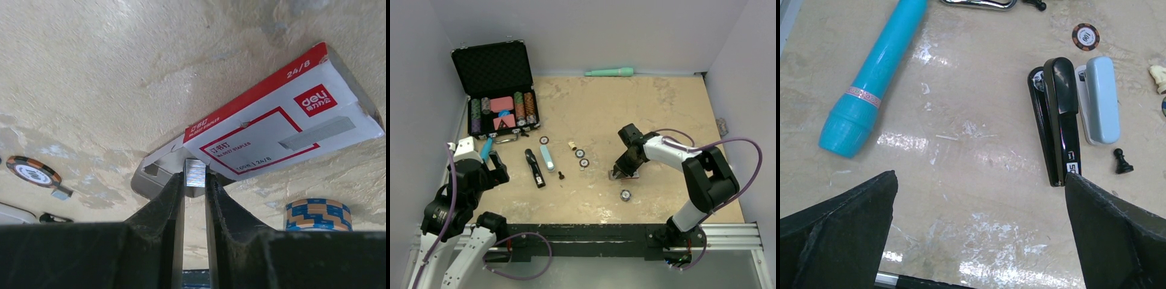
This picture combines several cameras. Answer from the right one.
What distance is the turquoise cylinder @ 879,68 from the robot's fingertips?
My estimate: 21.9 centimeters.

Relative to the gripper, how far over to the left or right is the pale blue stapler @ 1100,98?
For the pale blue stapler @ 1100,98: 13.0 centimeters to the right.

Compute the lateral displacement of the black stapler @ 1061,118 from the center of the fingertips.
I'd say 7.9 centimeters to the right.

What's the along-axis gap between the gripper tips and the black stapler @ 1061,118?
Still 13.8 centimeters.

Tell me the along-axis distance from the gripper's tips to the pale blue stapler @ 1100,98.
Around 17.1 centimeters forward.

